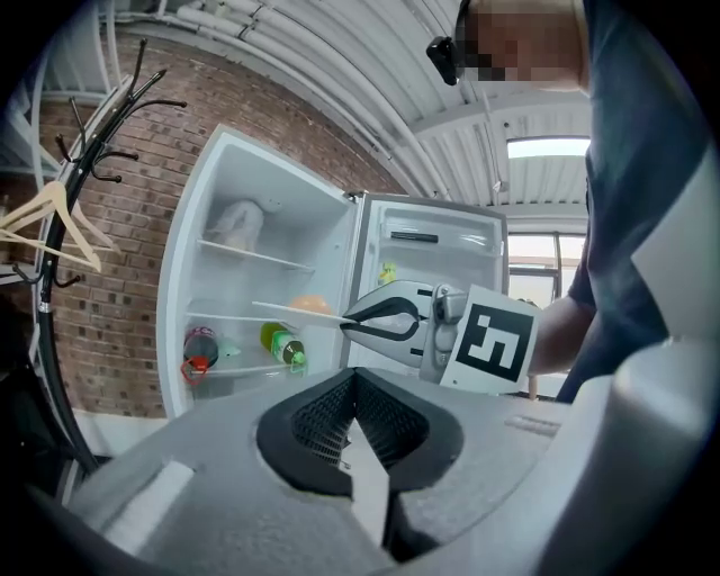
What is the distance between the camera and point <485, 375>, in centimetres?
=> I'd estimate 10 cm.
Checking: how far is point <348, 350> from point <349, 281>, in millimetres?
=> Roughly 207 mm.
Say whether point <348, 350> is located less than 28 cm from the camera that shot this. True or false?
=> false
